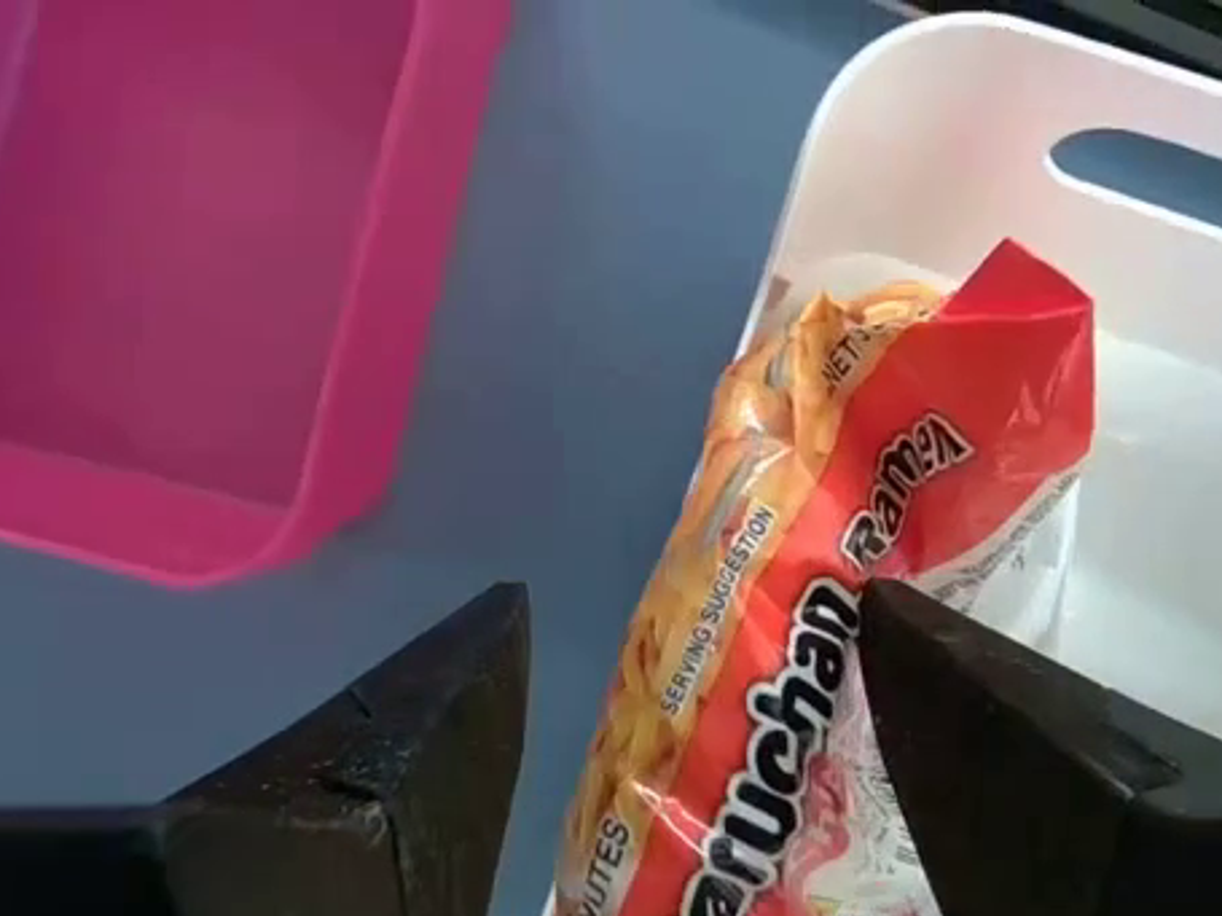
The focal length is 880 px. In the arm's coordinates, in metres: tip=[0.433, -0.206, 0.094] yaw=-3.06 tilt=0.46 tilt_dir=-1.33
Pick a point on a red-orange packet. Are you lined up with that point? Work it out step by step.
Red-orange packet: pixel (844, 646)
Where the gripper would land: (720, 626)
Gap right in the picture ≈ 0.015 m
Gap up in the picture ≈ -0.001 m
Picture right, in the arm's axes = (cos(yaw), sin(yaw)) = (cos(-3.06), sin(-3.06)) = (-0.997, -0.082)
Picture up, in the arm's axes = (-sin(yaw), cos(yaw)) = (0.082, -0.997)
Move = gap right × picture right + gap up × picture up = 0.015 × (-0.997, -0.082) + (-0.001) × (0.082, -0.997) = (-0.015, 0.000) m
New position = tip + move = (0.433, -0.206) + (-0.015, 0.000) = (0.418, -0.206) m
Length of the move = √((-0.015)² + 0.000²) = 0.015 m
Lined up (within 0.02 m)? 0.015 < 0.02, so yes
